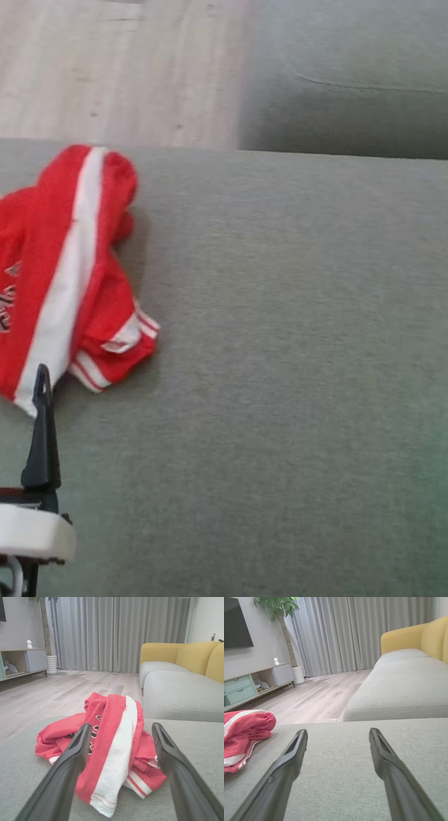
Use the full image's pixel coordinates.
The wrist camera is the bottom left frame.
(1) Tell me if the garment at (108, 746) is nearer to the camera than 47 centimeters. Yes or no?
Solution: Yes
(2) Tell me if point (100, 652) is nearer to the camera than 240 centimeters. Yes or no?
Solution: No
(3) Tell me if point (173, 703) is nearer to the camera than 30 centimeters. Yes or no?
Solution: No
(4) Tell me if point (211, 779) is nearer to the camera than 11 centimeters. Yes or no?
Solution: No
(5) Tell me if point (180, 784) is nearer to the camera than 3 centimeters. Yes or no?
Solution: No
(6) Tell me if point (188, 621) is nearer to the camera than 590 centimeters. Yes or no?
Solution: Yes
